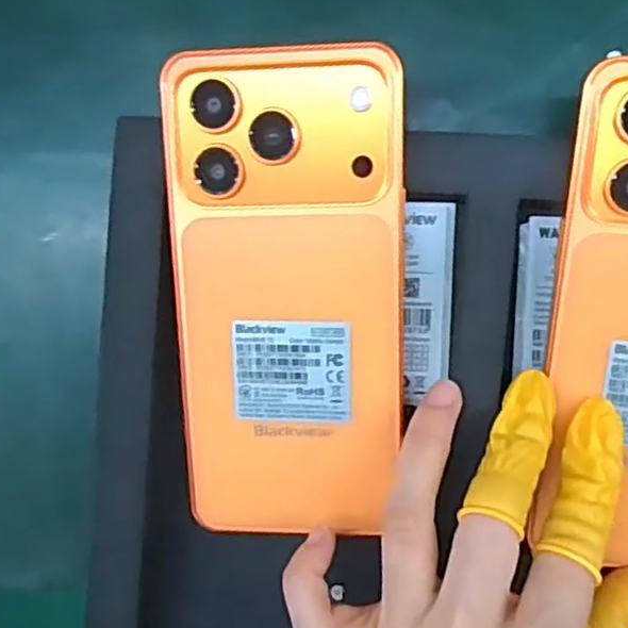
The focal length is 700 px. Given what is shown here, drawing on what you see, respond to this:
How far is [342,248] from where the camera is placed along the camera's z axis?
227 mm

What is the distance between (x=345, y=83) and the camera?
215mm

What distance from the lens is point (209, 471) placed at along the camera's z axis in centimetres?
25.1

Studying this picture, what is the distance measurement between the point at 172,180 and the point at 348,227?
0.195 feet

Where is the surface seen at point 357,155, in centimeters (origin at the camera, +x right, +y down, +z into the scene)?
(1.4, -5.0, 22.0)

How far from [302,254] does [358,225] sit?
0.068ft

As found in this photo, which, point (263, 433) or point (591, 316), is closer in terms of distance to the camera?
point (591, 316)

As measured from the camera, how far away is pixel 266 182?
0.735 feet

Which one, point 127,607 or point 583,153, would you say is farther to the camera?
point 127,607

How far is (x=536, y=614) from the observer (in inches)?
7.67

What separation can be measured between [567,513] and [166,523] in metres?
0.137

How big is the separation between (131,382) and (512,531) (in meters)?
0.133

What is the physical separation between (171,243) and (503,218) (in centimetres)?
11.0

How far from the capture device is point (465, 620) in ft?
0.641

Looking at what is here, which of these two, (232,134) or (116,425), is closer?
(232,134)

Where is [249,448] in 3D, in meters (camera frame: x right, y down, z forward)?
(-0.023, 0.048, 0.247)

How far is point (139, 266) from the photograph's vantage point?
24.1cm

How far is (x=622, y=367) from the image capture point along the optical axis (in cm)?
22.4

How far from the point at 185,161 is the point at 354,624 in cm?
15.5

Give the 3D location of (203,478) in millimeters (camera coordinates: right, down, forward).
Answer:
(-40, 59, 252)

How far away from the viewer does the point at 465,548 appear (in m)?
0.202
